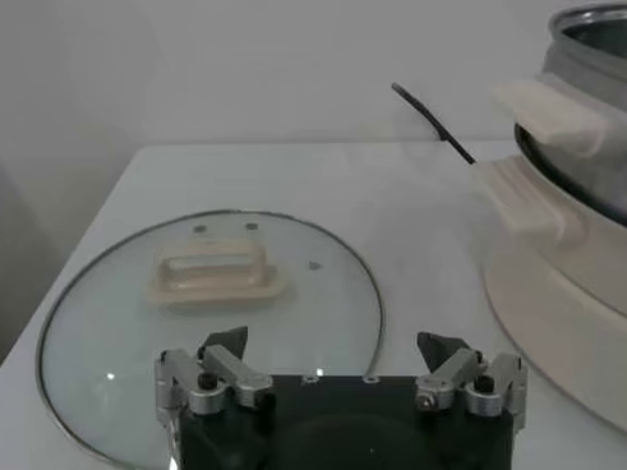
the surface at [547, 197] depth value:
0.261 m
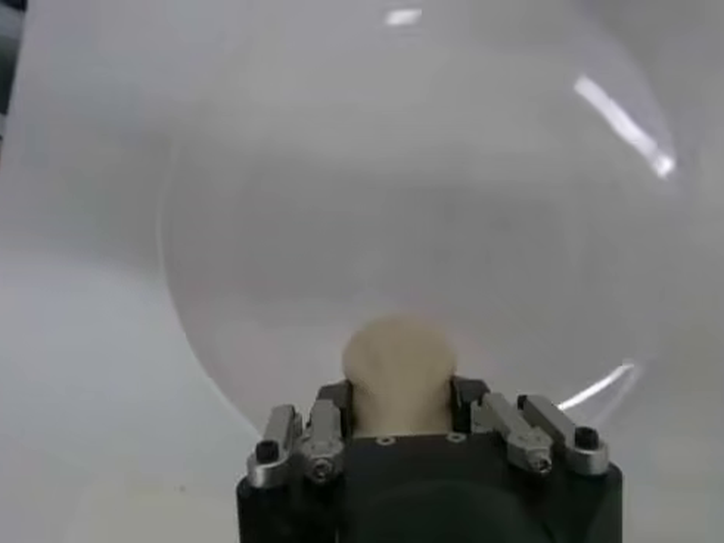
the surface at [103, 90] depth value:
0.303 m
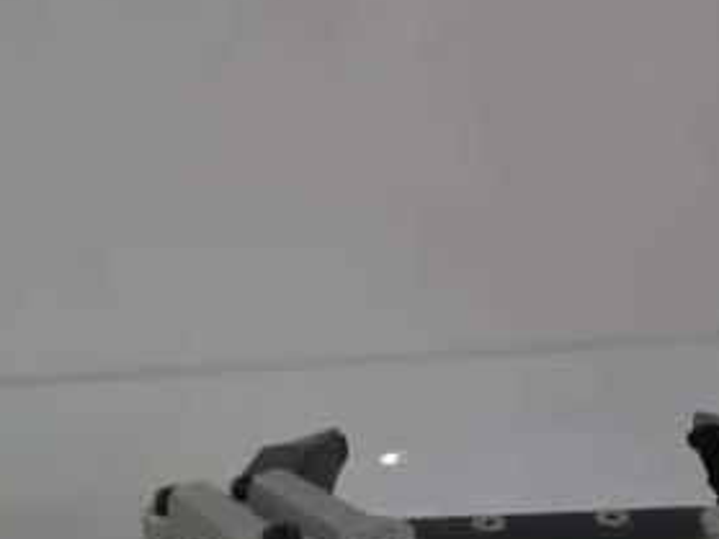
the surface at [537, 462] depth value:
0.461 m
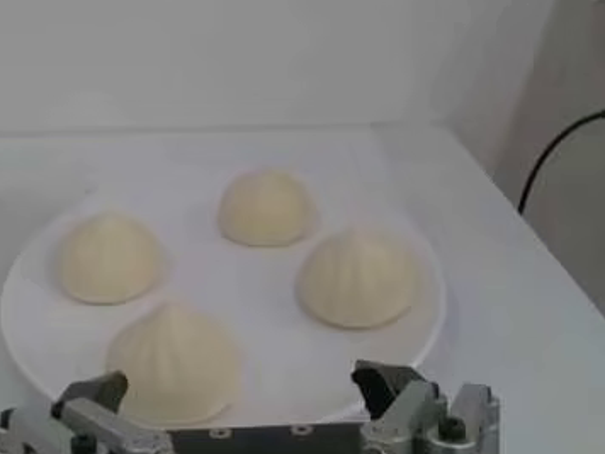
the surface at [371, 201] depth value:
0.548 m
